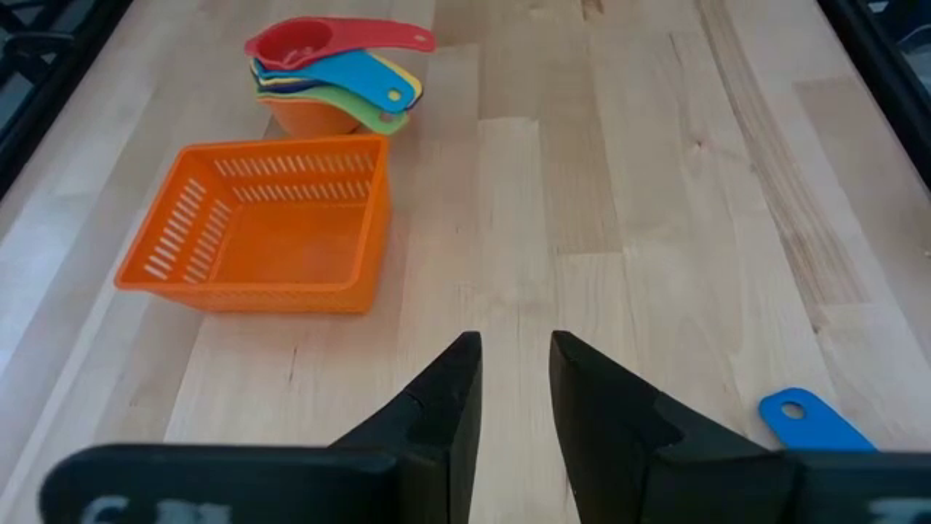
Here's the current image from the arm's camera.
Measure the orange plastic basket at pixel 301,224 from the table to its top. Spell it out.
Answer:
six centimetres
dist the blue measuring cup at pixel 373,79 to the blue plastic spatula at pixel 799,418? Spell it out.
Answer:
thirty-three centimetres
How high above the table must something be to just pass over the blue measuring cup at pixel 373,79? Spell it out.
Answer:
six centimetres
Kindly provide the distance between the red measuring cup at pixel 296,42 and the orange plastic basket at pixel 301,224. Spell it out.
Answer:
fifteen centimetres
